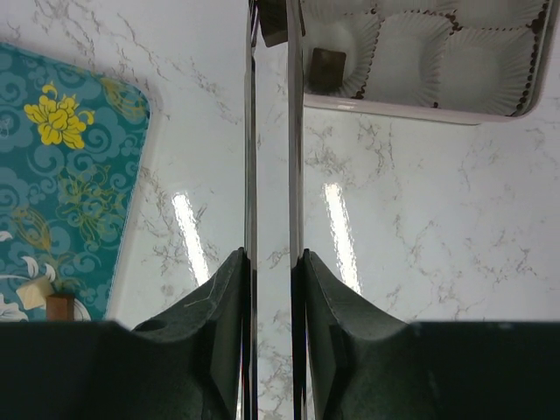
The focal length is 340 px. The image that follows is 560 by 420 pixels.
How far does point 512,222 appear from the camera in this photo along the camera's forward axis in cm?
31.3

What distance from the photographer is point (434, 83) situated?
0.267 m

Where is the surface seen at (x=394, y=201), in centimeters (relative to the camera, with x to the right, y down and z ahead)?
(10.7, -0.8, 31.5)

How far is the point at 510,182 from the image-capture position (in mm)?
306

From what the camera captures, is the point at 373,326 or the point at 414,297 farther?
the point at 414,297

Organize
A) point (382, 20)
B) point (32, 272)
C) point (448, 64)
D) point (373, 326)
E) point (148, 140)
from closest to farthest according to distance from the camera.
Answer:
1. point (373, 326)
2. point (382, 20)
3. point (448, 64)
4. point (148, 140)
5. point (32, 272)

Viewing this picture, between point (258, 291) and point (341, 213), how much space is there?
0.112m

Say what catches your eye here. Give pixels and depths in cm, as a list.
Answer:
- cup [405, 66]: 28.5 cm
- pink box [420, 110]: 24.4 cm

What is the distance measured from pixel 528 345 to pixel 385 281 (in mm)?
312

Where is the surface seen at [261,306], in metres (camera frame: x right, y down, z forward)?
(-0.017, 0.096, 0.341)

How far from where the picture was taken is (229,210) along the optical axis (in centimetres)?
32.4

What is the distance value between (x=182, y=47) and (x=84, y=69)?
8.9cm

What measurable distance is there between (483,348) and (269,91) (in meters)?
0.295

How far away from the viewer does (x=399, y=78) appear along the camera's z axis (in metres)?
0.287

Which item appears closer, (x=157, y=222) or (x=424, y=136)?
(x=424, y=136)

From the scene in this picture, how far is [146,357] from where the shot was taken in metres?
0.044

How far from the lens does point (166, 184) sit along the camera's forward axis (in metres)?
0.321

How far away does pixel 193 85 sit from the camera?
303mm
